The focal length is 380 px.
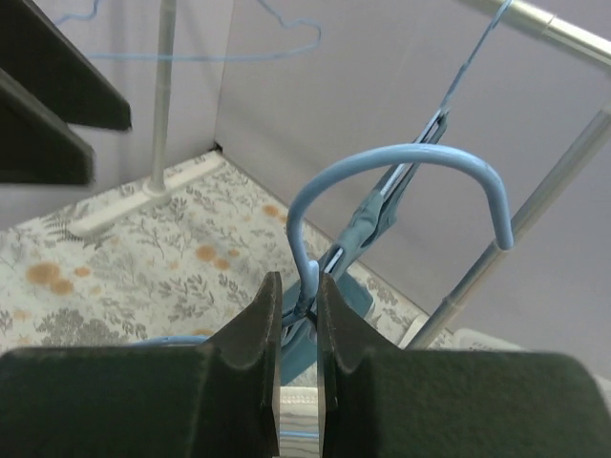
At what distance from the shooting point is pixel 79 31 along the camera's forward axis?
0.58m

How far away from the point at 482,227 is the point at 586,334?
0.26 m

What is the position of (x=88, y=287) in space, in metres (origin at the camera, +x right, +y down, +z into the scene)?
(-0.358, 0.090, 0.613)

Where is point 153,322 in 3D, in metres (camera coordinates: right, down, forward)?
(-0.248, 0.144, 0.606)

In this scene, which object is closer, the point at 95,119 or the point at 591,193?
the point at 95,119

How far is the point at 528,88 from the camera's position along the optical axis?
557 millimetres

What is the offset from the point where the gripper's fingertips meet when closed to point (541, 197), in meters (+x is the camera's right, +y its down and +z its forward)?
(0.228, -0.053, 0.208)

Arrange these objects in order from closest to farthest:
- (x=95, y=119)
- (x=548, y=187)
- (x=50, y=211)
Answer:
(x=95, y=119), (x=548, y=187), (x=50, y=211)

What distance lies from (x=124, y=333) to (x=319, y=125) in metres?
0.54

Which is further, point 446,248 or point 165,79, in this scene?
point 446,248

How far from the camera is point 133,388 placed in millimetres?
32

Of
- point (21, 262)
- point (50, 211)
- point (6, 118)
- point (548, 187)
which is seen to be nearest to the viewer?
point (6, 118)

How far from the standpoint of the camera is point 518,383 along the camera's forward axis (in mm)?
32

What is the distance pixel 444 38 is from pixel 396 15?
0.09m

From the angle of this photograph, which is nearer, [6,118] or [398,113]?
[6,118]

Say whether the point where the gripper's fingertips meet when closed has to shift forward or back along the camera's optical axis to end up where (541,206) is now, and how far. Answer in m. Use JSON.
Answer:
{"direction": "forward", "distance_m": 0.212}

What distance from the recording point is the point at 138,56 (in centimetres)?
68.4

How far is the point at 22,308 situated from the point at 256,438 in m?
0.65

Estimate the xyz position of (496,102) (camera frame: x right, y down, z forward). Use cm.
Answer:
(30.2, -20.6, 58.7)

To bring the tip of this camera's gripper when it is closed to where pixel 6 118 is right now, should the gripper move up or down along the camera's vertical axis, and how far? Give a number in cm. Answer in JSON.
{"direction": "up", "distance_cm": 4.9}

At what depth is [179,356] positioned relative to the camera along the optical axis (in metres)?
0.04

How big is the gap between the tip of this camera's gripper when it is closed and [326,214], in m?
0.73

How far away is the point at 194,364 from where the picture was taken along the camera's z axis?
0.04 meters

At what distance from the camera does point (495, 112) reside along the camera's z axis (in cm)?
59.3

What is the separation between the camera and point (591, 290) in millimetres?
620

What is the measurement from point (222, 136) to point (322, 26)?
39.4 cm
